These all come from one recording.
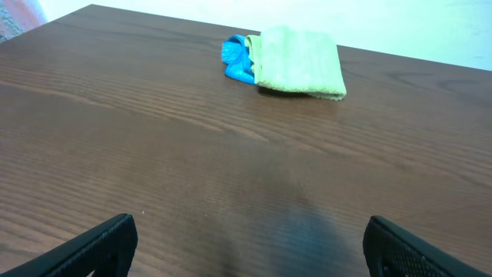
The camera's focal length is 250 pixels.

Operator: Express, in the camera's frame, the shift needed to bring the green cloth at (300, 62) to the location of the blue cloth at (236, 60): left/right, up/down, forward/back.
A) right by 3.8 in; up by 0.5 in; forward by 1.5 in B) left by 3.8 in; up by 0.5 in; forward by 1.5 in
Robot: B)
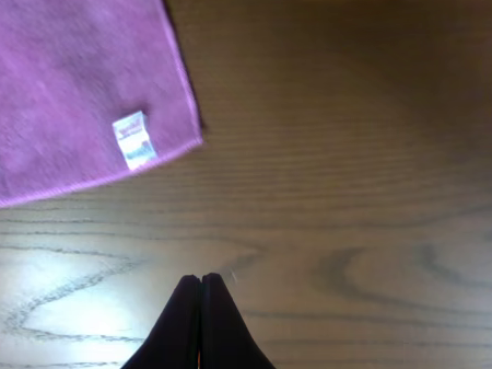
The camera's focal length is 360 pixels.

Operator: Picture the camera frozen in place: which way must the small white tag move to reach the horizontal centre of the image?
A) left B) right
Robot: B)
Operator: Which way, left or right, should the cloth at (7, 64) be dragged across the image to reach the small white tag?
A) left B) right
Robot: B)
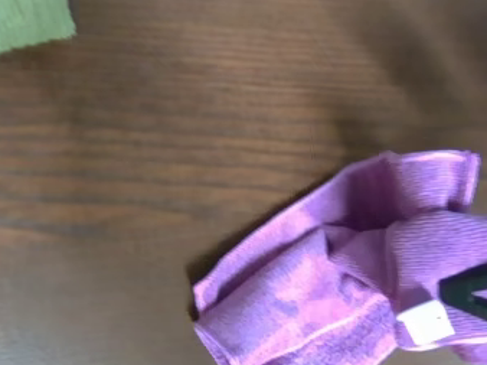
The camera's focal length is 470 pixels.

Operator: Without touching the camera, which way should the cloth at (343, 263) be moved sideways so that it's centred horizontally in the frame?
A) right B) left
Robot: B)
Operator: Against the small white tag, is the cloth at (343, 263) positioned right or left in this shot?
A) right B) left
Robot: B)
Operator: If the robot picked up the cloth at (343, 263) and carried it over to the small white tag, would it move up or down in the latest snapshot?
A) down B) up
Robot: A)
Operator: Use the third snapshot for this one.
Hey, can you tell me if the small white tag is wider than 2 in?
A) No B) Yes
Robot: A)
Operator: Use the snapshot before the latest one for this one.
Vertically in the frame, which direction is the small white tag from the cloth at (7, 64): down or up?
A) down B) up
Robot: A)
